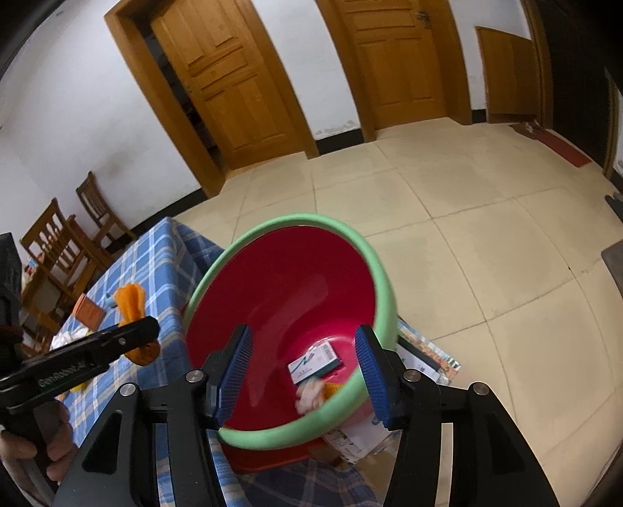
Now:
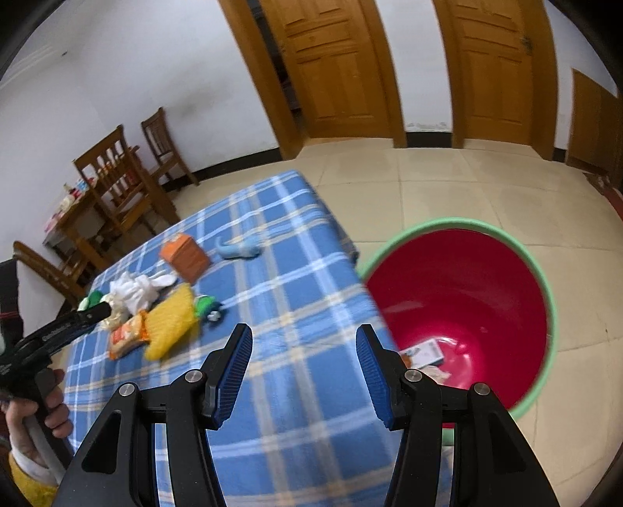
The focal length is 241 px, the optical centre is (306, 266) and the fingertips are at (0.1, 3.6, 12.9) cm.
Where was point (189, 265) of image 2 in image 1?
[88, 318]
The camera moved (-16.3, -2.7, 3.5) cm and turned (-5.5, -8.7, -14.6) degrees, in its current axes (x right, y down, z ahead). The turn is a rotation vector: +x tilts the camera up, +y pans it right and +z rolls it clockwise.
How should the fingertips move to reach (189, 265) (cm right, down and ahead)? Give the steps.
Match in image 1: (88, 318)
Lens distortion: too large to triangulate
Estimated depth ≈ 27.7 cm
Right of the camera ≈ -14.7 cm
Down from the camera ≈ -0.2 cm
Offset = (right, down, depth) − fingertips = (-14.7, -0.2, 27.7) − (0.1, 3.6, 12.9) = (-14.8, -3.8, 14.8) cm
Is that point where the fingertips would close? no
